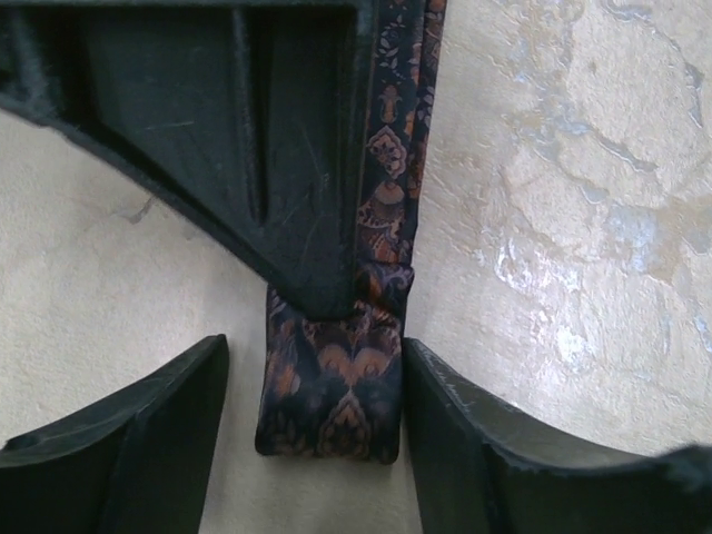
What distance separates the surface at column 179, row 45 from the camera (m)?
It's about 0.08 m away.

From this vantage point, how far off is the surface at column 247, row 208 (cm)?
Approximately 10 cm.

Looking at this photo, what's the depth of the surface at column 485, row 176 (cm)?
I'd estimate 17 cm.

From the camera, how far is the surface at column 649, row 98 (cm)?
It's roughly 18 cm from the lens.

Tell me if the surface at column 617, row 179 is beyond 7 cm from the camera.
yep

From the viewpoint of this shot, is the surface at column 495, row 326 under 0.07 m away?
nope

